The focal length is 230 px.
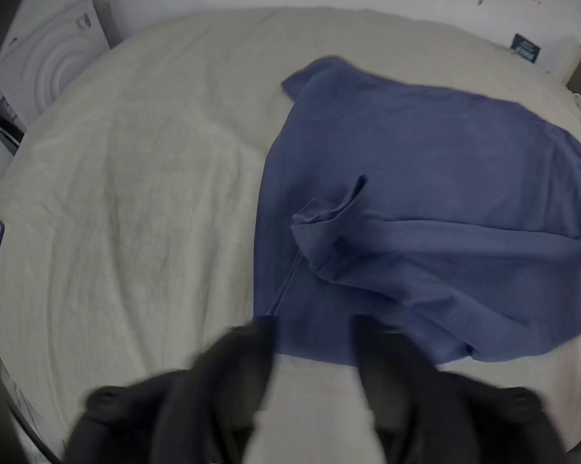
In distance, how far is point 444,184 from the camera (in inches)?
6.98

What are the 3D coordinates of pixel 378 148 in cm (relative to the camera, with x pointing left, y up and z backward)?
(-8.3, 8.0, -19.6)

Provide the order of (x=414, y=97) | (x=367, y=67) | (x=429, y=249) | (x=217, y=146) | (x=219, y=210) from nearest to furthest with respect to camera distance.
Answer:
(x=429, y=249)
(x=219, y=210)
(x=217, y=146)
(x=414, y=97)
(x=367, y=67)

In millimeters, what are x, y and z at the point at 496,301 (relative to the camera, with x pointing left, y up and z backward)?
(-159, -59, -125)

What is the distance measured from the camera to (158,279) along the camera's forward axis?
6.35 inches

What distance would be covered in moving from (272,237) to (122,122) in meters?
0.293

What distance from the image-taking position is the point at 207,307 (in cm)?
15.1

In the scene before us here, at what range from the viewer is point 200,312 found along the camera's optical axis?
15.0cm

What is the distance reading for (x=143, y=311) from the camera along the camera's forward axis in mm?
152

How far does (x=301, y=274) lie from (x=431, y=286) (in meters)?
0.088

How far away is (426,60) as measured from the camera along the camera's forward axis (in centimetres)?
28.5

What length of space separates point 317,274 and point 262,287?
0.039 metres

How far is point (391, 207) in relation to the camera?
171 millimetres

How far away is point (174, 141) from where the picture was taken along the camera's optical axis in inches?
8.60

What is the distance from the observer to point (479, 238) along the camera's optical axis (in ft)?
0.466

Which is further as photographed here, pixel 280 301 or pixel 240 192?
pixel 240 192

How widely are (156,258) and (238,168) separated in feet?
0.344

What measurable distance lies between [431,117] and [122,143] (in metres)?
0.385

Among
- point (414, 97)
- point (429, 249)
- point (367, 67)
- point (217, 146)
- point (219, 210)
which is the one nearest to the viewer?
point (429, 249)

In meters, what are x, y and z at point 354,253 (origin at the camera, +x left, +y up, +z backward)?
(-0.042, -0.015, -0.147)

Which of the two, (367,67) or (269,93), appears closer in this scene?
(269,93)

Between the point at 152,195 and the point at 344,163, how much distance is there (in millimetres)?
181
